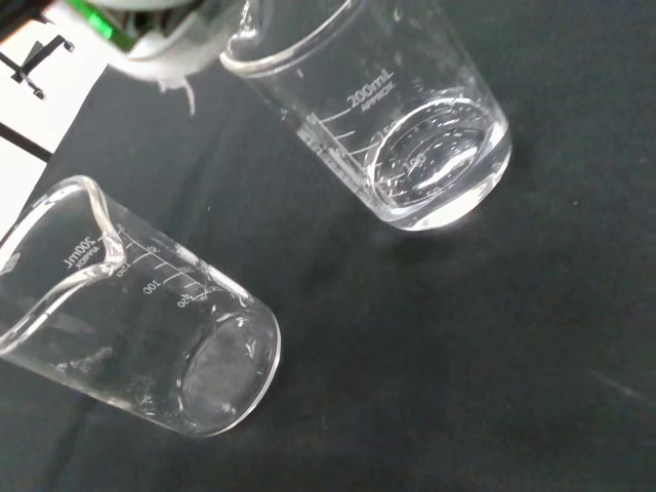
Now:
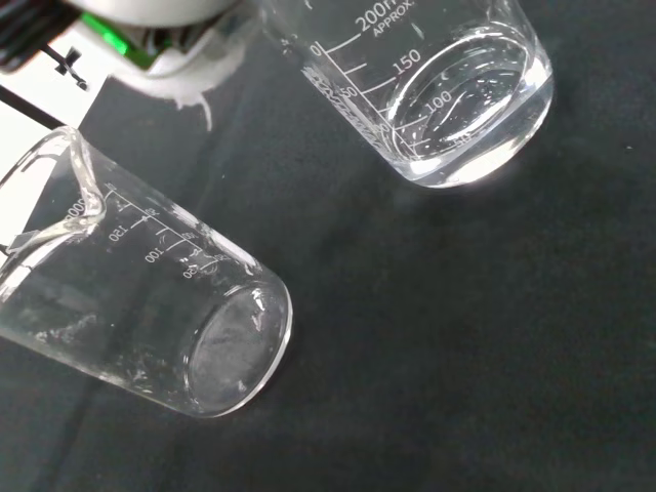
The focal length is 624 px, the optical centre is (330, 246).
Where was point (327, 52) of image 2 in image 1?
[321, 122]
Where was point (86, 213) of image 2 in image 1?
[107, 259]
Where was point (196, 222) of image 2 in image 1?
[196, 260]
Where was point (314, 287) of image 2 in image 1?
[300, 317]
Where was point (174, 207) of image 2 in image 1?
[177, 247]
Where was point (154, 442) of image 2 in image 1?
[150, 460]
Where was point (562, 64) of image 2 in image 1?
[518, 126]
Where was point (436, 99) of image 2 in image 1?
[413, 160]
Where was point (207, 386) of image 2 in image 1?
[201, 408]
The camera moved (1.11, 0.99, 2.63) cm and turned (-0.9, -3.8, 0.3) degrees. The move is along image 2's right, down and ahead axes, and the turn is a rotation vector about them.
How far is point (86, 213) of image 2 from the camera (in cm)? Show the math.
Same point in image 1: (107, 259)
Lens distortion: small
With the camera's turn undone = (107, 259) rotated by (0.9, 3.8, -0.3) degrees = (153, 250)
Disparity in x = 153 - 86 = 67 px
Pixels from centre = 153 - 330 = -177 px
Depth = (focal length * move right - pixels from centre * move ahead) / disparity = (624 * 1.11 - (-177) * 2.63) / 67 = (692.64 - (-465.51)) / 67 = 1158.15 / 67 = 17.3 cm
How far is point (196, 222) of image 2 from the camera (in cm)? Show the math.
Same point in image 1: (196, 260)
Lens distortion: small
With the camera's turn undone = (196, 260) rotated by (0.9, 3.8, -0.3) degrees = (239, 251)
Disparity in x = 239 - 196 = 43 px
Pixels from centre = 239 - 330 = -91 px
Depth = (focal length * move right - pixels from centre * move ahead) / disparity = (624 * 1.11 - (-91) * 2.63) / 43 = (692.64 - (-239.33)) / 43 = 931.97 / 43 = 21.7 cm
